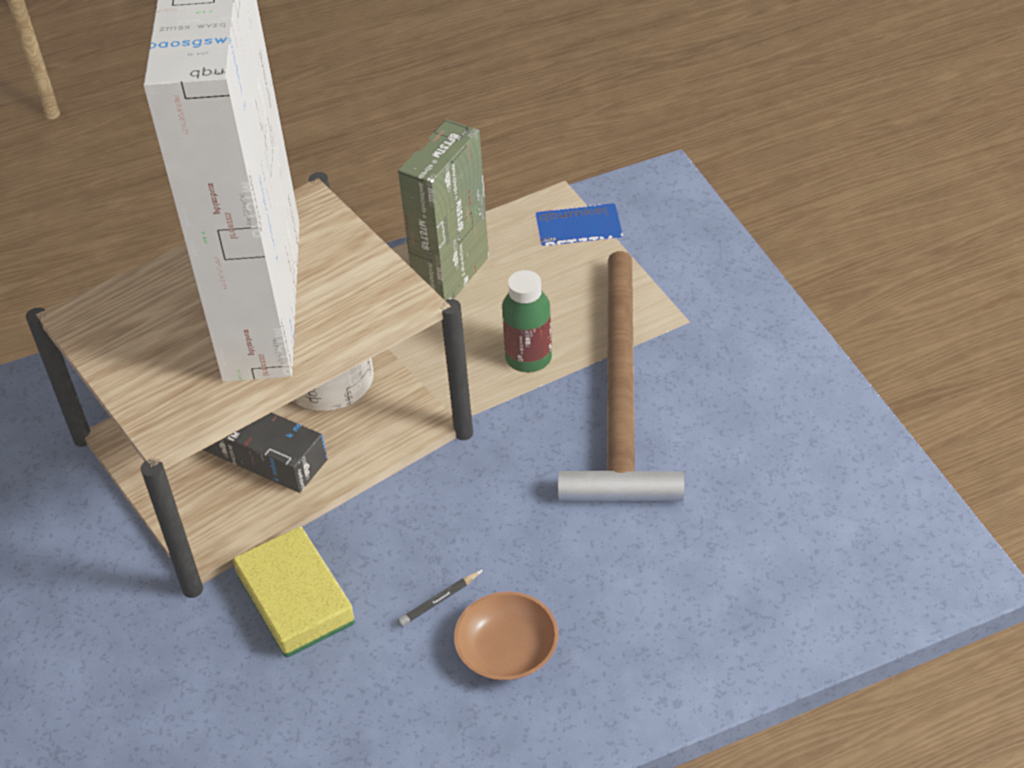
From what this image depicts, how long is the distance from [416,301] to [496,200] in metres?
1.441

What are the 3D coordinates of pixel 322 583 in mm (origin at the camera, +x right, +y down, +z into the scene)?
(-159, 168, 1333)

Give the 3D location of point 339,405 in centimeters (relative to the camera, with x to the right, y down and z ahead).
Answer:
(-16.1, 2.0, 147.7)

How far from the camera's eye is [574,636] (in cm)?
131.7

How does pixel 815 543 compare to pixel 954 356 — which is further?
pixel 954 356

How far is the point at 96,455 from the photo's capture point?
1467 millimetres

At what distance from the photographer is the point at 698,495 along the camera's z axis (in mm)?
1411

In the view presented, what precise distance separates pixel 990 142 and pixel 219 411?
193.7cm

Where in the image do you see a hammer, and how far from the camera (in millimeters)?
(620,412), 1448 millimeters

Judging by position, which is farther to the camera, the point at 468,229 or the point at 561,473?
the point at 468,229

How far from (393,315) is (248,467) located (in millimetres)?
213

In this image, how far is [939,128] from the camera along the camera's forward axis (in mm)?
2851

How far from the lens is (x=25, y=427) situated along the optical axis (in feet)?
4.934

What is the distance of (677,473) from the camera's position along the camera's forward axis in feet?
4.580

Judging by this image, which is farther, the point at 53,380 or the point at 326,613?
the point at 53,380

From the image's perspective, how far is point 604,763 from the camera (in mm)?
1237

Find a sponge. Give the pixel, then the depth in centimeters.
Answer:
[294,592], 132.8 centimeters

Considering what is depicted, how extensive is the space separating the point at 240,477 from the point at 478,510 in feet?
0.721

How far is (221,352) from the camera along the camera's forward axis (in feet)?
4.190
